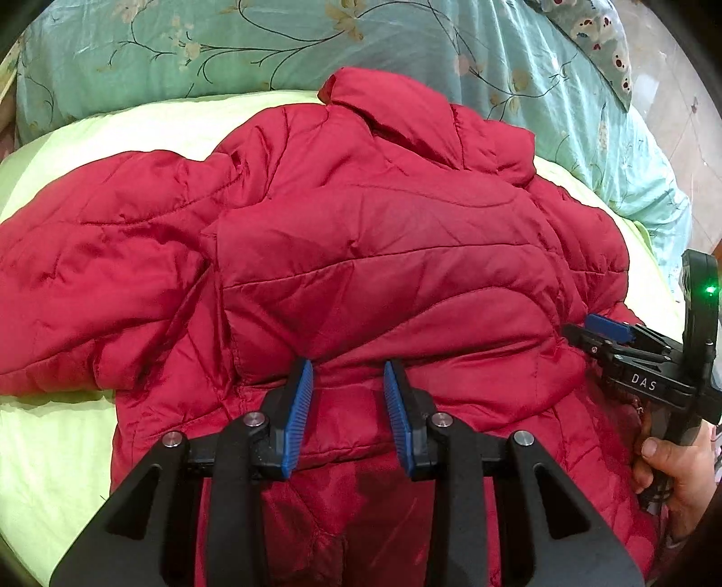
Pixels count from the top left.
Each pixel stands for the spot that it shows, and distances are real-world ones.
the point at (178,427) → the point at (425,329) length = 108 mm
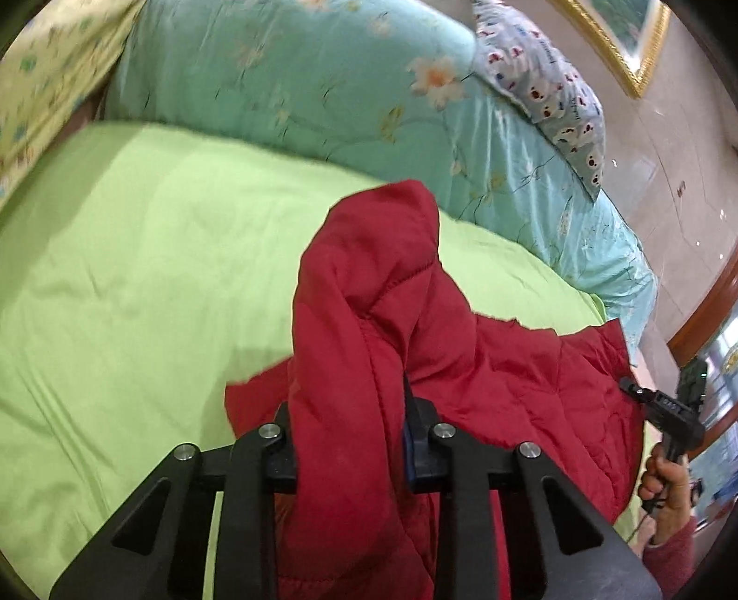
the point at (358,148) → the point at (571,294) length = 734 mm
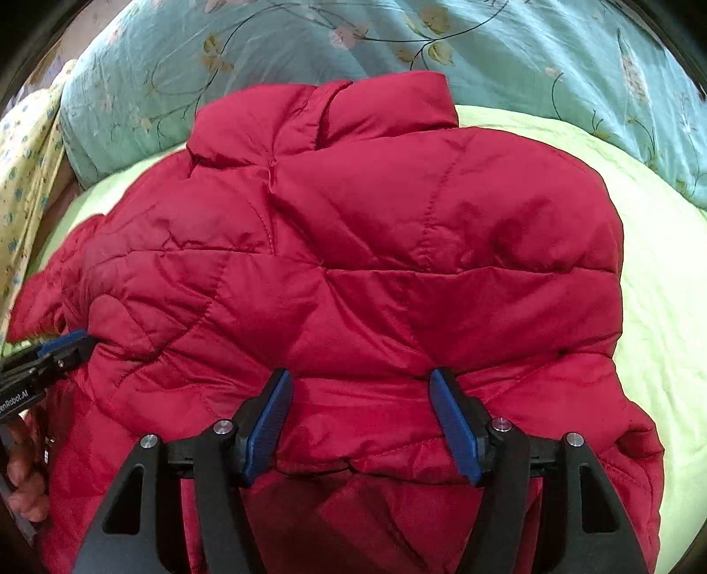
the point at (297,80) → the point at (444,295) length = 314 mm
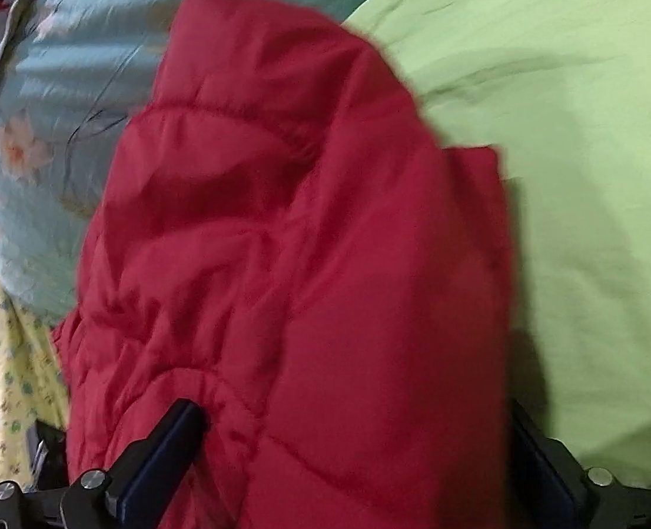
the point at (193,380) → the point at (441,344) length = 76 mm
